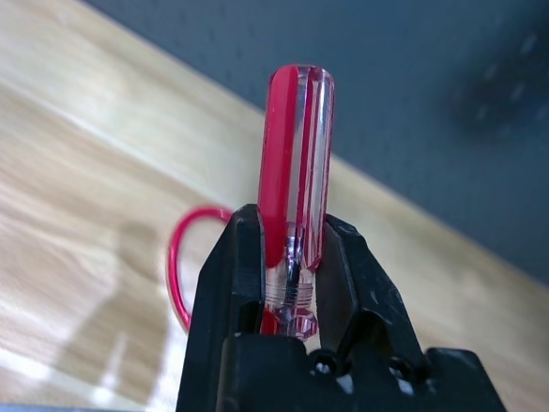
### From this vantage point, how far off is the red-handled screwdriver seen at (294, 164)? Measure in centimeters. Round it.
12 cm.

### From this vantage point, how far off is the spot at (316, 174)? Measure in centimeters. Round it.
12 cm.

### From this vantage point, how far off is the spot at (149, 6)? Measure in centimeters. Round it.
26 cm.

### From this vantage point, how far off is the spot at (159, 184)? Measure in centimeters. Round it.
25 cm.

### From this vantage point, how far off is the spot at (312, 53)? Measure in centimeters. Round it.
26 cm.

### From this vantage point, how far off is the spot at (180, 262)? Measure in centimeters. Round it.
24 cm.

